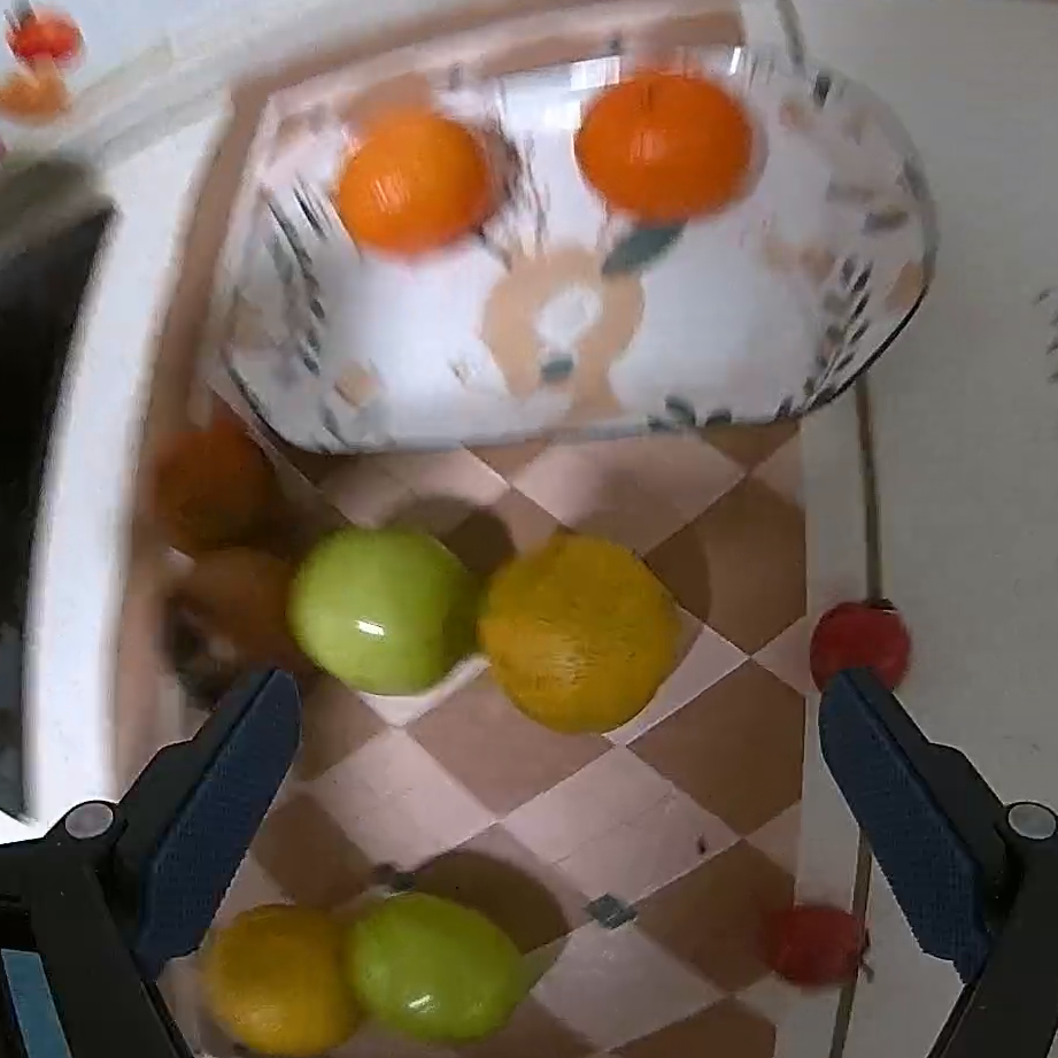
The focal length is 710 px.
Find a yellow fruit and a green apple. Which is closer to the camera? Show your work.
Yellow fruit: pixel (580, 631), depth ≈ 18.3 cm
Green apple: pixel (381, 611), depth ≈ 20.4 cm
Depths: 18.3 < 20.4
Closer: yellow fruit
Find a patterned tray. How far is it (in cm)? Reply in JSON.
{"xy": [862, 341], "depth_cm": 20.3}
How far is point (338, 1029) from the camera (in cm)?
18.3
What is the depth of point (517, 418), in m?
0.23
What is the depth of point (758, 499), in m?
0.23
